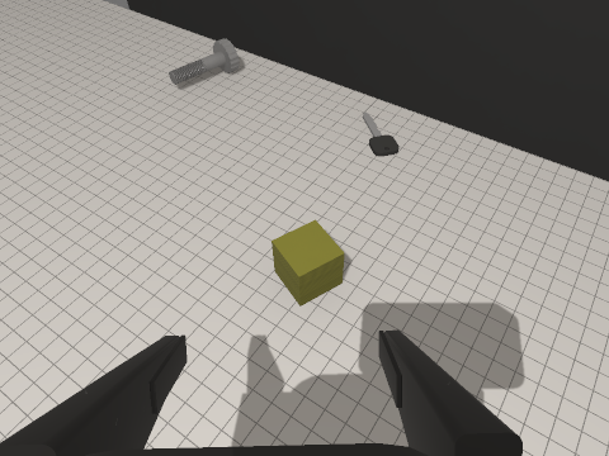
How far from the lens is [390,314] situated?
0.858 feet

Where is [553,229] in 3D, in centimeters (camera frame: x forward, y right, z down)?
(30.1, 16.2, 0.1)

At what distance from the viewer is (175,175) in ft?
1.12

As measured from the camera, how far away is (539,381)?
23.5 cm

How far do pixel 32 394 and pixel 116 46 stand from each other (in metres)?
0.35

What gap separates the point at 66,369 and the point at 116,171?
15.3 cm

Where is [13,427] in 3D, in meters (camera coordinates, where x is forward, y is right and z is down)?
(0.225, -0.139, 0.095)

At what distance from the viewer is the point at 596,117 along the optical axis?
61.4 cm

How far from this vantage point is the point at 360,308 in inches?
10.42

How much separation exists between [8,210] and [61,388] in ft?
0.48

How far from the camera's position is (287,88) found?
41.4 cm

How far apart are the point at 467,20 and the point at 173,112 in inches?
17.74

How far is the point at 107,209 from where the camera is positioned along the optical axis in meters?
0.32

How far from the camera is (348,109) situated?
39.1 centimetres
